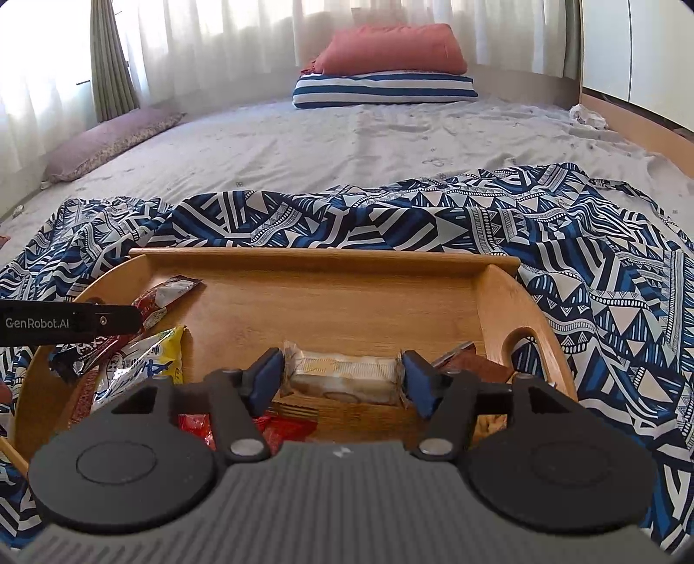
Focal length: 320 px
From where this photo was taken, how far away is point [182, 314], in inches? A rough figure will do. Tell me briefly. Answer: 9 inches or so.
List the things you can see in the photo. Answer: A wooden tray, several wrapped snack packets, a black gripper, a patterned blue and white cloth, a bed, pillows and curtains are in view.
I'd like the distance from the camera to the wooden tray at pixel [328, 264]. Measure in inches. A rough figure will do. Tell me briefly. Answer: Its depth is about 10 inches.
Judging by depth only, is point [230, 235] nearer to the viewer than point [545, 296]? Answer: no
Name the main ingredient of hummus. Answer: Chickpeas
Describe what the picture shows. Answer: A black gripper holds a clear-wrapped packet over a wooden tray of packaged snacks, which rests on a blue and white patterned cloth on a bed with pillows and curtains behind it.
